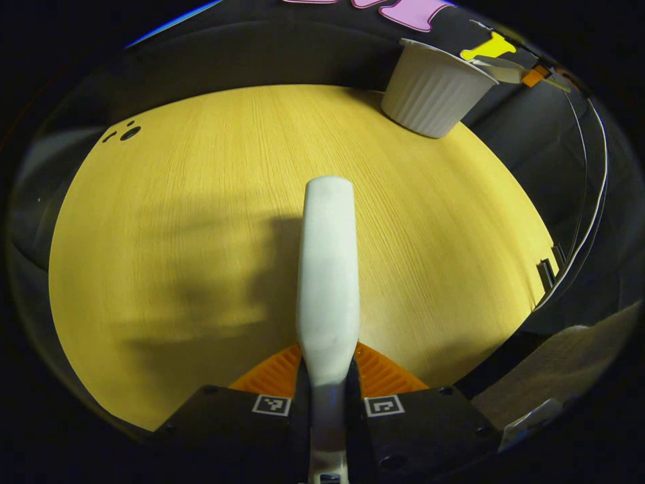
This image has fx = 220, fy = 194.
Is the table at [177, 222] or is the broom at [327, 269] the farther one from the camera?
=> The table.
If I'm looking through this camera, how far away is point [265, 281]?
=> 186 mm.
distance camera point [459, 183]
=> 304 mm.
